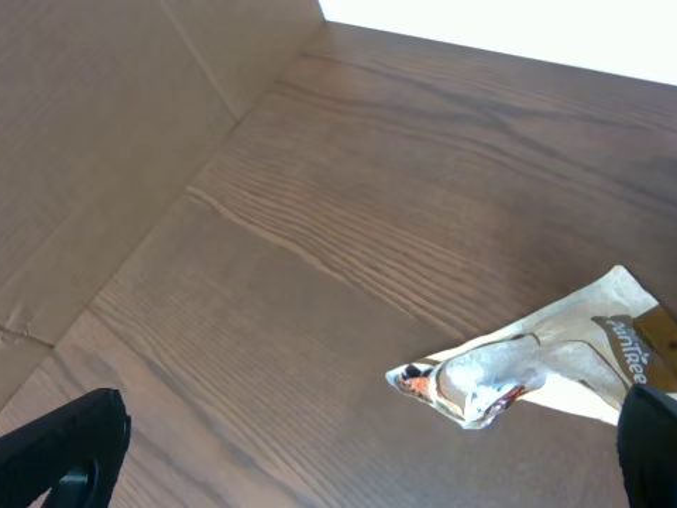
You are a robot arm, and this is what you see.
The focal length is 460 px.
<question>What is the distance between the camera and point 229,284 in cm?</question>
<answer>Approximately 52.2 cm</answer>
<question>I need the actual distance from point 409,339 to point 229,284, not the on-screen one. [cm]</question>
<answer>Approximately 21.7 cm</answer>
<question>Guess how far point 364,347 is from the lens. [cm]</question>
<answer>Approximately 43.8 cm</answer>
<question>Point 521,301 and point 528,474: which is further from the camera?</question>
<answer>Point 521,301</answer>
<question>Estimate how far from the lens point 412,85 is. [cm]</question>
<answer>Approximately 58.0 cm</answer>
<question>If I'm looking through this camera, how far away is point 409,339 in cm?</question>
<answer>Approximately 42.8 cm</answer>
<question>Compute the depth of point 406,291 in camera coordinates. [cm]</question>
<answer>Approximately 45.2 cm</answer>
